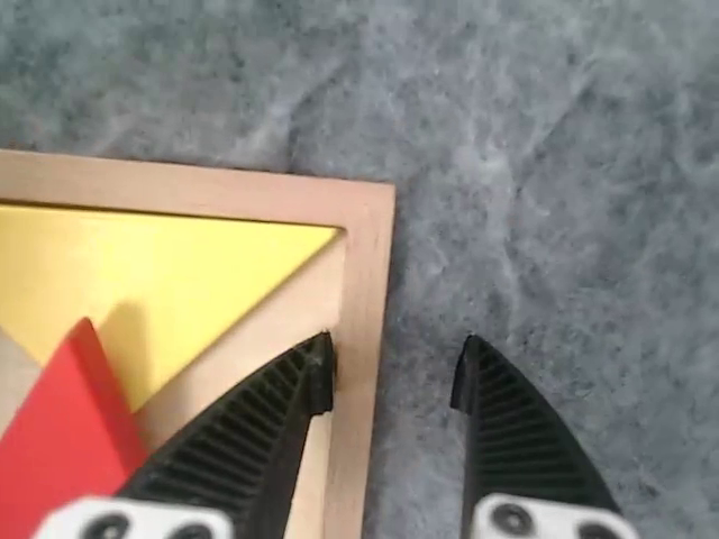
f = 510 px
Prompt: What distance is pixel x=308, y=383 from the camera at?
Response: The camera is 109 mm from pixel x=308, y=383.

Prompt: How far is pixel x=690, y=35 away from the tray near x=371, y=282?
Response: Best guess: 89 mm.

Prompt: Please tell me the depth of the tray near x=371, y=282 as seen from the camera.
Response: The depth is 117 mm.

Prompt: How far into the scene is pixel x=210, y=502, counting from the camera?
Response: Depth: 78 mm.

